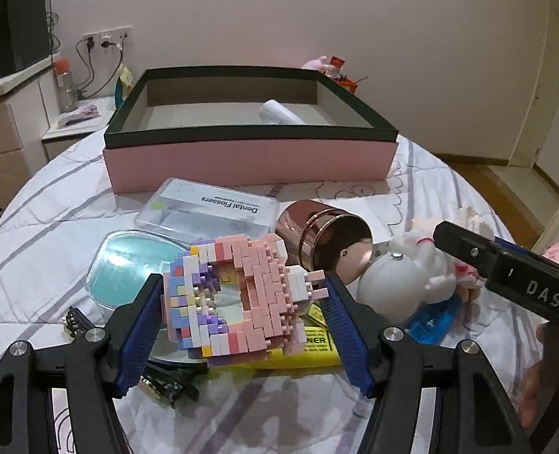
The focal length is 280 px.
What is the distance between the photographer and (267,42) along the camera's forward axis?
1145mm

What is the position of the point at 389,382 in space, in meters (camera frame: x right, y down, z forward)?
(0.028, 0.039, 0.059)

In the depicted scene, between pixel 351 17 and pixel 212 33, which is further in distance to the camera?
pixel 351 17

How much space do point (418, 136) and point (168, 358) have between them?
6.895ft

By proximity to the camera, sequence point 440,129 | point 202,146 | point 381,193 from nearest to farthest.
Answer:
point 202,146 < point 381,193 < point 440,129

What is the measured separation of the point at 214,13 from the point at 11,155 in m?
1.046

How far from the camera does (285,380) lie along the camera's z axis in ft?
0.444

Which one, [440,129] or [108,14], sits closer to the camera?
[108,14]

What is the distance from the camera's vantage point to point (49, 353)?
0.057 m

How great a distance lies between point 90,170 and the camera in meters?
0.237

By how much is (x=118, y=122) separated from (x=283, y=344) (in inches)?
9.54

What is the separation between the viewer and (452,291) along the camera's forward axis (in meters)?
0.159

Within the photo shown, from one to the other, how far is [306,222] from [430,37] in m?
1.862

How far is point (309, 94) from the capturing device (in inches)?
16.68

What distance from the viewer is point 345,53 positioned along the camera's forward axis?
1273 millimetres

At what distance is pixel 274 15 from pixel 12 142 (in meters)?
1.245

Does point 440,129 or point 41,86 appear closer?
point 41,86

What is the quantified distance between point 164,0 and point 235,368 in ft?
4.469

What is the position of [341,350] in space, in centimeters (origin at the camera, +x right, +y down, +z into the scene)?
(2.2, 4.2, 8.9)

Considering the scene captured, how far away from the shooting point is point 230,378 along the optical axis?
0.431ft

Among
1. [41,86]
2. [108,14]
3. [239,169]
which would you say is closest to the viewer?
[239,169]

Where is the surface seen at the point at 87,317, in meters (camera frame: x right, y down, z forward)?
(-0.113, 0.058, 0.136)

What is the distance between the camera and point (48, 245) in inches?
6.44
